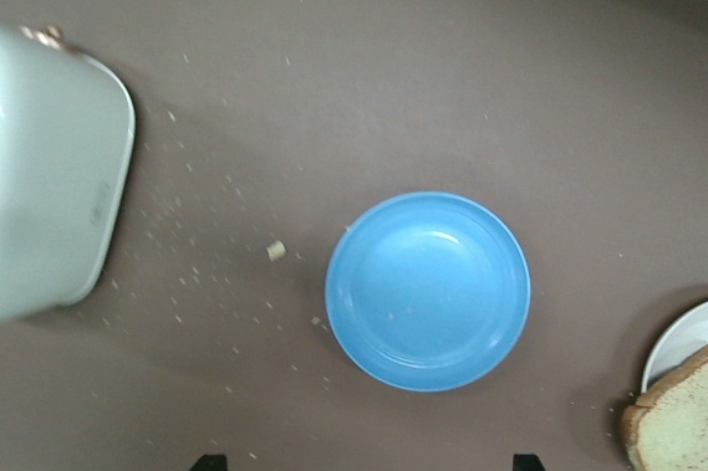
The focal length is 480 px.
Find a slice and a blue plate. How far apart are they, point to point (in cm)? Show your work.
Slice: at (692, 421), depth ≈ 48.1 cm
Blue plate: at (428, 290), depth ≈ 48.3 cm
Difference across the image ≈ 29.7 cm
Depth difference = 48.3 − 48.1 = 0.2 cm
Straight-line distance = √(difference across the image² + depth difference²) = √(29.7² + 0.2²) = 29.7 cm
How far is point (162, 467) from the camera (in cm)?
51.9
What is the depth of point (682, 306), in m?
0.502
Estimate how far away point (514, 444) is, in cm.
52.7
